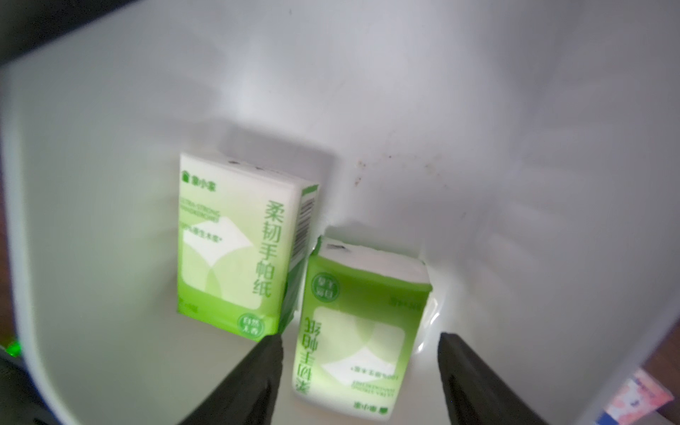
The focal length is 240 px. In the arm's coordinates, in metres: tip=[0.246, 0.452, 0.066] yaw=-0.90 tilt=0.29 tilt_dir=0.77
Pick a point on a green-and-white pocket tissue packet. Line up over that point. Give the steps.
Green-and-white pocket tissue packet: pixel (367, 288)
Where the gripper would land: (361, 334)
Offset right in the picture ≈ 0.001 m
Offset up in the picture ≈ 0.021 m
Picture right, in the arm's axes = (cos(yaw), sin(yaw)) = (cos(-0.90), sin(-0.90)) = (0.622, -0.783)
Picture up, in the arm's axes = (-sin(yaw), cos(yaw)) = (0.783, 0.622)
Move = offset right × picture right + offset up × picture up = 0.001 × (0.622, -0.783) + 0.021 × (0.783, 0.622) = (0.017, 0.012) m
New position = tip + move = (0.246, 0.452) + (0.017, 0.012) = (0.263, 0.464) m
Distance to move = √(0.017² + 0.012²) = 0.021 m
Lined up to begin with (within 0.02 m)? 0.021 ≥ 0.02, so no
